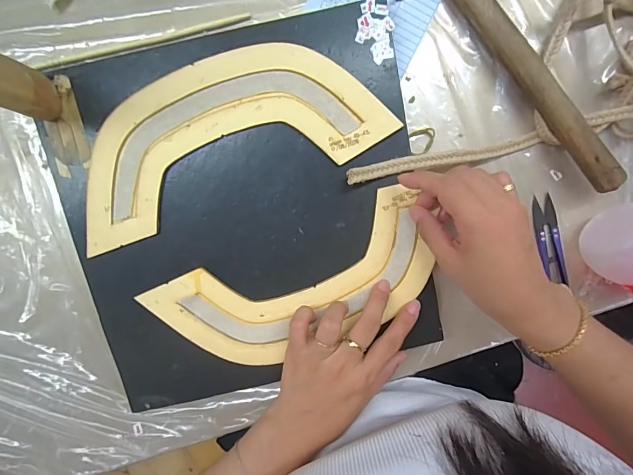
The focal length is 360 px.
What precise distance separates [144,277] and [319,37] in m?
0.25

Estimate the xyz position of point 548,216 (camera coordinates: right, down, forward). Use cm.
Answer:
(21.8, -1.9, 34.1)

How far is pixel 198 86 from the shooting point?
0.994 feet

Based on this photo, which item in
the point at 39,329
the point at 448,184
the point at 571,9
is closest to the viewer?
the point at 448,184

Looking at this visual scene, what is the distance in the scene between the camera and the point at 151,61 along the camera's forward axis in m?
0.31

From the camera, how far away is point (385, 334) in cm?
30.3

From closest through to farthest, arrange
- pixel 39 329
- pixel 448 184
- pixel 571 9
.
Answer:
pixel 448 184, pixel 571 9, pixel 39 329

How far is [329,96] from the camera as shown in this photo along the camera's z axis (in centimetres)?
30.5

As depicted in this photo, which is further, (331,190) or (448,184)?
(331,190)

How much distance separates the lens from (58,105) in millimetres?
304

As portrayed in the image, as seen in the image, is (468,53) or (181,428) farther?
(181,428)

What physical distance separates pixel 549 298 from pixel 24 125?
45.5 cm

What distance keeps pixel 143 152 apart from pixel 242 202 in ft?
0.30

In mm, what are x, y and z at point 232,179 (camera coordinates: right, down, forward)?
(-73, -49, 316)

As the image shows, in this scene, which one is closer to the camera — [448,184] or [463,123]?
[448,184]

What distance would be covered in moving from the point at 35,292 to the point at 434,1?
45.1 centimetres

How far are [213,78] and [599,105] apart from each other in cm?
34.2

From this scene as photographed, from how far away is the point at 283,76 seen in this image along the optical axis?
1.001 ft

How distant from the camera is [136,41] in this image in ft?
1.07

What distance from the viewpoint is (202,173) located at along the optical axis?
31.5cm

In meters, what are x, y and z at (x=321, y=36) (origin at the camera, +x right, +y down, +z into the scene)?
(0.004, -0.162, 0.303)

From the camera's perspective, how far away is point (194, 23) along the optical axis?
0.32 m

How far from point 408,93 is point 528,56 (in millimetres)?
97
